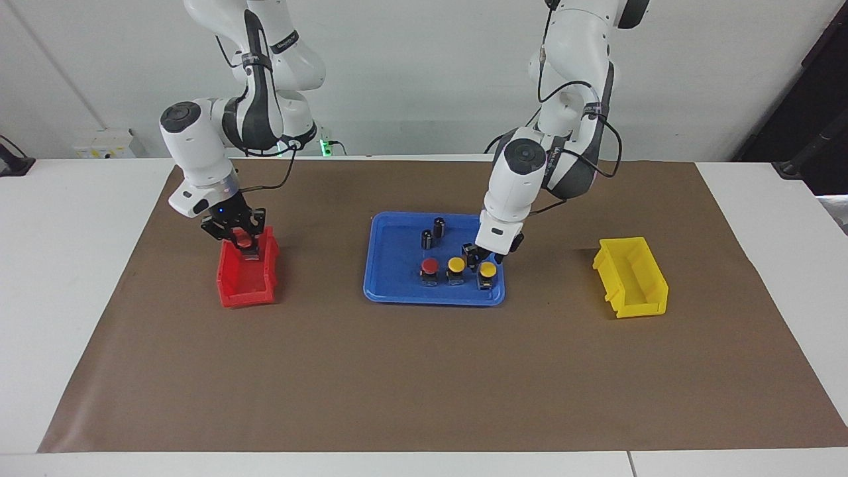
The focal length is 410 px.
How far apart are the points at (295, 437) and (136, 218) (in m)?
0.75
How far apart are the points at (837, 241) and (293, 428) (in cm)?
146.8
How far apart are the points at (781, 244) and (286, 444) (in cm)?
132.4
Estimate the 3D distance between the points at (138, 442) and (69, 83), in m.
1.62
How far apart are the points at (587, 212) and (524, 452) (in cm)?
65.3
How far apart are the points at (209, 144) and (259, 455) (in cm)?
58.4
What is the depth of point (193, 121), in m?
0.69
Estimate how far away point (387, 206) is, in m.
1.14
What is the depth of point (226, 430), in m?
0.80
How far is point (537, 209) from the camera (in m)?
1.14
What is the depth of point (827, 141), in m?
1.17
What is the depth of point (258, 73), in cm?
76.7
